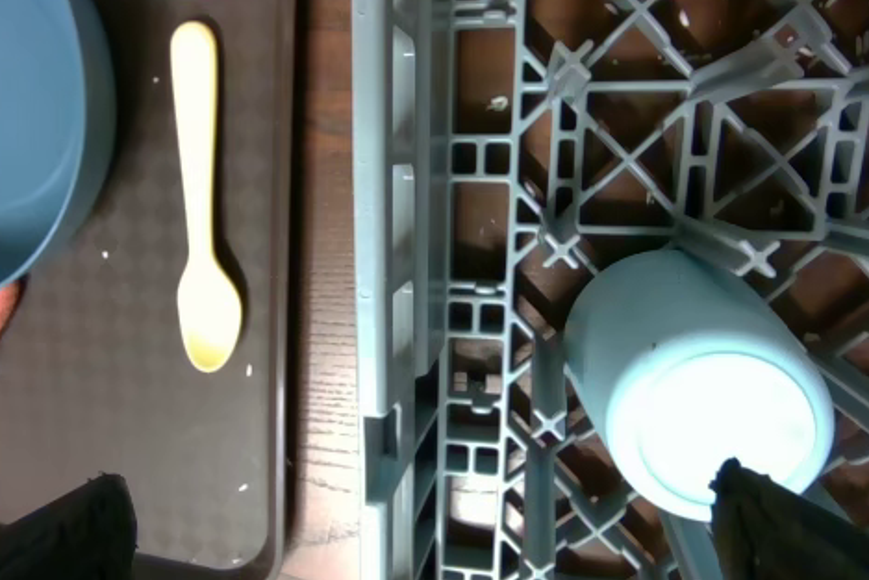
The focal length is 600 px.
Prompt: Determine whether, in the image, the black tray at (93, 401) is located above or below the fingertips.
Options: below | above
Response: above

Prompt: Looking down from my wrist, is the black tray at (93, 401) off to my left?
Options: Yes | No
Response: Yes

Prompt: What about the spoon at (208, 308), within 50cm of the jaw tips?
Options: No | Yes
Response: Yes

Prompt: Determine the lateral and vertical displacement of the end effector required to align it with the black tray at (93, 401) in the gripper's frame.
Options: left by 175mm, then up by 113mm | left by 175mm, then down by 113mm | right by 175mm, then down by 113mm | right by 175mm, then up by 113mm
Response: left by 175mm, then down by 113mm

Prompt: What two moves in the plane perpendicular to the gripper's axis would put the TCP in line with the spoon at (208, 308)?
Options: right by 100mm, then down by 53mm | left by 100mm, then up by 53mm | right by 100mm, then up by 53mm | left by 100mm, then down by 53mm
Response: left by 100mm, then down by 53mm

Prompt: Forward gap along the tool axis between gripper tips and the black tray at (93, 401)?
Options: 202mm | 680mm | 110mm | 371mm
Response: 202mm

